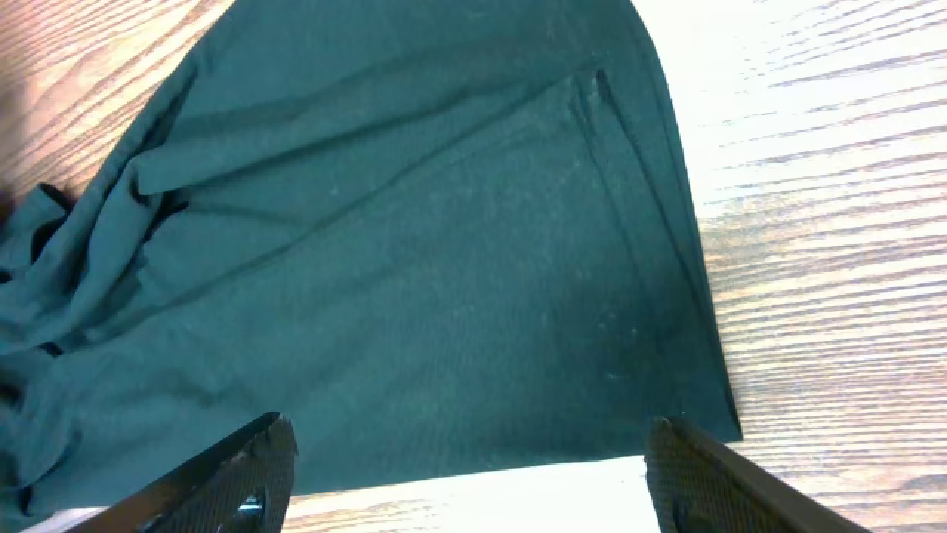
Operator: Are my finger tips less than 100 millimetres off from the dark cloth at pixel (373, 245)?
Robot: no
